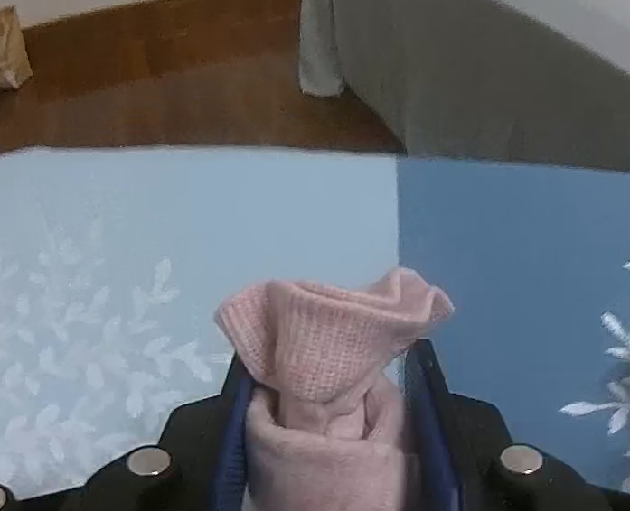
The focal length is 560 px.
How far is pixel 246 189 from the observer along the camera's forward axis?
0.285 m

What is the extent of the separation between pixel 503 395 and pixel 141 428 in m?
0.133

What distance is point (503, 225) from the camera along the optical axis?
0.262 metres

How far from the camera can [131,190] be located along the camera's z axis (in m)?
0.287

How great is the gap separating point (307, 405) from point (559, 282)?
0.180 meters

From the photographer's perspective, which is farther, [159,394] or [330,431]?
[159,394]

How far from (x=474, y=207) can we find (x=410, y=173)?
0.134 ft

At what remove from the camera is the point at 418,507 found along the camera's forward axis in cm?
8.8

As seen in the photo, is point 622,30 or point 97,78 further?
point 97,78

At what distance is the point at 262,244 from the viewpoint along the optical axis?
0.256 meters

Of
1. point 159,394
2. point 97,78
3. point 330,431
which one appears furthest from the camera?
point 97,78

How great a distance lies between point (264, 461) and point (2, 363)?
0.546 feet

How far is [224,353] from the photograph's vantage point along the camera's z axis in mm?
212

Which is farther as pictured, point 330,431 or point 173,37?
point 173,37

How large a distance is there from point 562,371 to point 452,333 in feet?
0.157

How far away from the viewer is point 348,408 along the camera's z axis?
9.7cm

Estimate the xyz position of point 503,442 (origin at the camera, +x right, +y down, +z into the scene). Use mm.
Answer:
(30, 31, 82)

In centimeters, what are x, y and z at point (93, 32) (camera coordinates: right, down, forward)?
(-75.6, -73.8, 165.7)

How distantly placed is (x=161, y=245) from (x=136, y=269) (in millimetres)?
18

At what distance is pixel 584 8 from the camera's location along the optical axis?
70.1cm

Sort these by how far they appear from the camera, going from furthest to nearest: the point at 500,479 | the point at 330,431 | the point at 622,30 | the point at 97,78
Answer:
the point at 97,78
the point at 622,30
the point at 330,431
the point at 500,479

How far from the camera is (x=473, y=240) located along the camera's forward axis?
25.5cm

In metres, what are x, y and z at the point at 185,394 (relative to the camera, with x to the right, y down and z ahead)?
(-0.048, 0.052, 0.198)
